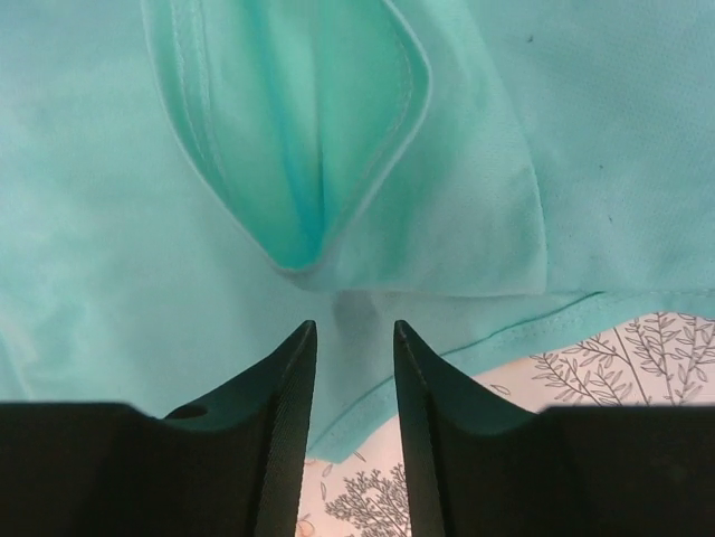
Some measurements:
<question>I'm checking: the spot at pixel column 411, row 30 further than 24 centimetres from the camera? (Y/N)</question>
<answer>N.</answer>
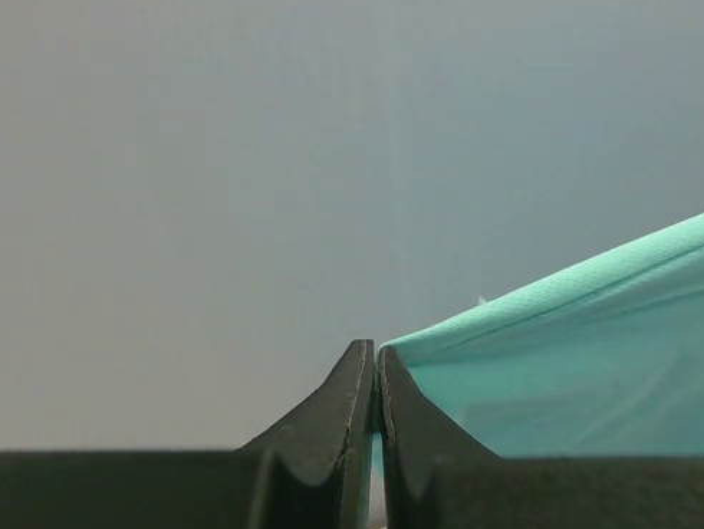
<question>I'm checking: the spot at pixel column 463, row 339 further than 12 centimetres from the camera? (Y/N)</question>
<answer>Y.</answer>
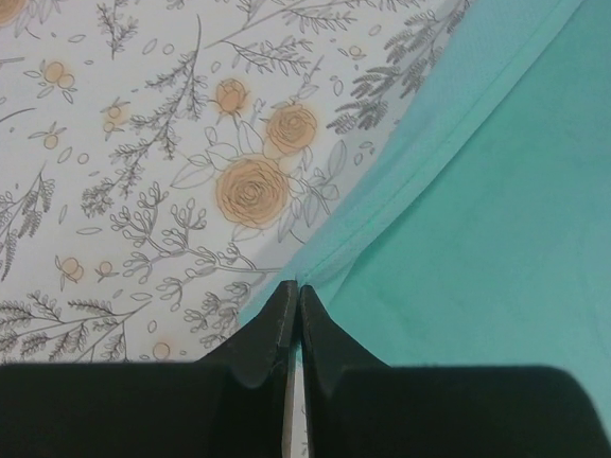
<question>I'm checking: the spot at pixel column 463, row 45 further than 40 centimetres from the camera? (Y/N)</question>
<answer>N.</answer>
